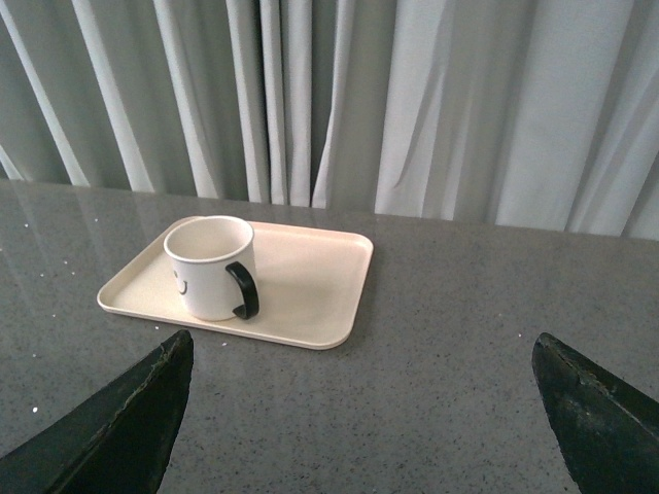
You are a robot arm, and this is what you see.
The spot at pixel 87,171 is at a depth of 780 mm.
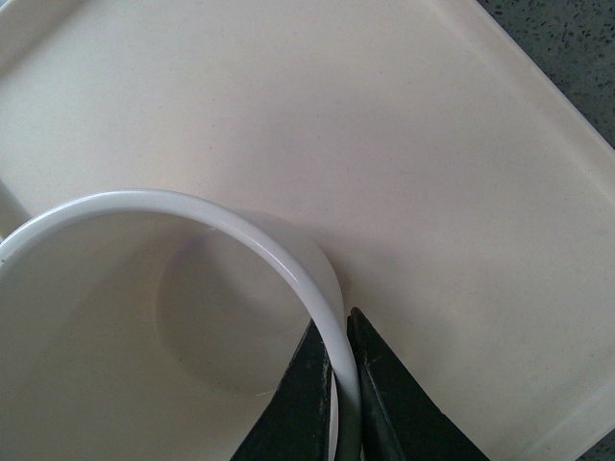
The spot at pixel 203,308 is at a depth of 172 mm.
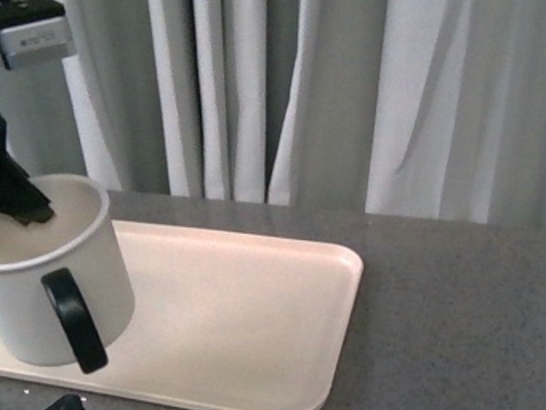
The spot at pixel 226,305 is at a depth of 536 mm.
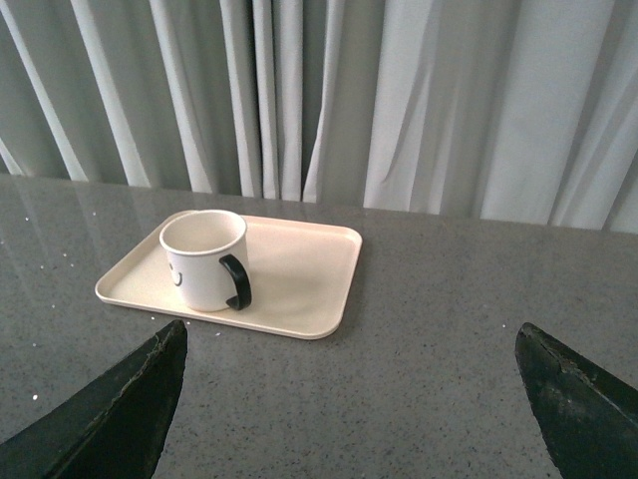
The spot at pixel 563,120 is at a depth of 518 mm.
